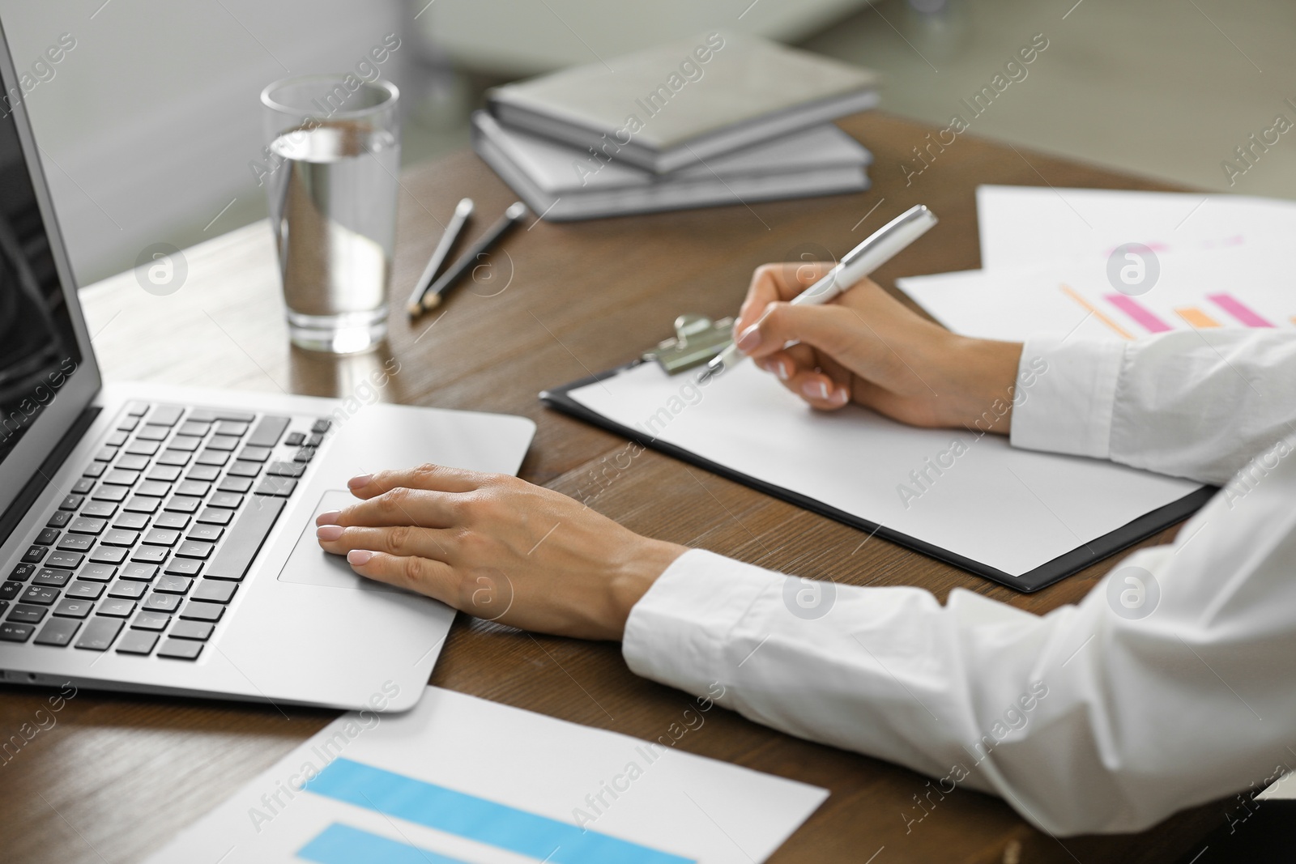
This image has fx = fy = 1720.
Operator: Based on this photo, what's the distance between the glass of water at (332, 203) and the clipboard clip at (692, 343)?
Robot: Roughly 19.9 cm
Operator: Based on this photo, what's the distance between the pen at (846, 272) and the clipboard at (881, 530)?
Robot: Roughly 16.4 cm
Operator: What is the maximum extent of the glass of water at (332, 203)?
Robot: Roughly 14.2 cm
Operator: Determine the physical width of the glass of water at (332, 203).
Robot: Roughly 6.4 cm
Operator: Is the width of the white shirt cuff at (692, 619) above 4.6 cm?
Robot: Yes
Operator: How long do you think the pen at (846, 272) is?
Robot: Roughly 14.6 cm
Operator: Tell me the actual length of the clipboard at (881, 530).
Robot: Roughly 29.5 cm
